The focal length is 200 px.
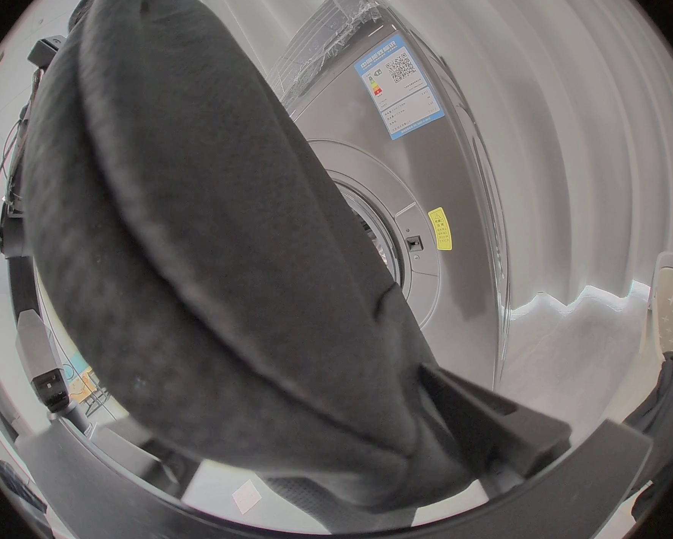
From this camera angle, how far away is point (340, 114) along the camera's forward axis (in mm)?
220

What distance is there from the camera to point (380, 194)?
26.1 cm

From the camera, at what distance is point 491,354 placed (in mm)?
251

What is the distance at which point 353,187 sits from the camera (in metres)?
0.285

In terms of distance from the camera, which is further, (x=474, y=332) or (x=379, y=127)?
(x=474, y=332)

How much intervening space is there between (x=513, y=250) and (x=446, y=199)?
0.481 metres

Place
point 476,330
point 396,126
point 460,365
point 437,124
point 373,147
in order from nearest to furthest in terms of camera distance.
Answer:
point 437,124, point 396,126, point 373,147, point 476,330, point 460,365

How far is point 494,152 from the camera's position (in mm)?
385

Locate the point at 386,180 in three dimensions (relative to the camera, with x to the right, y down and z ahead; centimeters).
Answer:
(6.6, -11.6, 24.1)

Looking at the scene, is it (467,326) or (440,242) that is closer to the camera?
(440,242)

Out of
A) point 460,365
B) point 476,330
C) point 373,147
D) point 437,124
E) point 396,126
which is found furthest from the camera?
point 460,365

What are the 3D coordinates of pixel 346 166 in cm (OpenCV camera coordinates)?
(1.5, -15.1, 27.0)

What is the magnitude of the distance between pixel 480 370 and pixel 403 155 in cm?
36.3

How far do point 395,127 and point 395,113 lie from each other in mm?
16

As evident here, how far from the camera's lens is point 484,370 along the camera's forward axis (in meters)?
0.272

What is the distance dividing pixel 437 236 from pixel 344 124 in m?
0.190

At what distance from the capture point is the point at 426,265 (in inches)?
10.45

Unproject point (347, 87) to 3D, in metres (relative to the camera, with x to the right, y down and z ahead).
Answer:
(0.014, -0.227, 0.191)

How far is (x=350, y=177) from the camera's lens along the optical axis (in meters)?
0.278

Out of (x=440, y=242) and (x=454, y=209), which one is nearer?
(x=454, y=209)

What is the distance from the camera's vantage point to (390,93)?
169mm

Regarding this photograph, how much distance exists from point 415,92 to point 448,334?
13.31 inches

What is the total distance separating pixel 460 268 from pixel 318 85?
313mm
